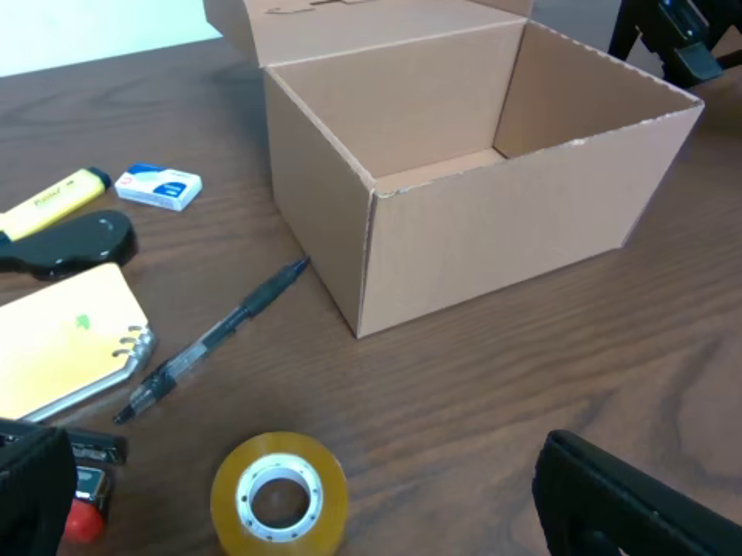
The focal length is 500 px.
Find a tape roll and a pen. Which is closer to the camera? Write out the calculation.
Tape roll: pixel (274, 456), depth ~ 21.4 cm
Pen: pixel (164, 377), depth ~ 25.4 cm
Comparison: 21.4 < 25.4
Closer to the camera: tape roll
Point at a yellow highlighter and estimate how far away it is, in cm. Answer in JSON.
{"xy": [85, 184], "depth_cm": 36.0}
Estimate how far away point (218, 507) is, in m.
0.199
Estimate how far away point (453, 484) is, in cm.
22.1
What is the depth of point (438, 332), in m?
0.279
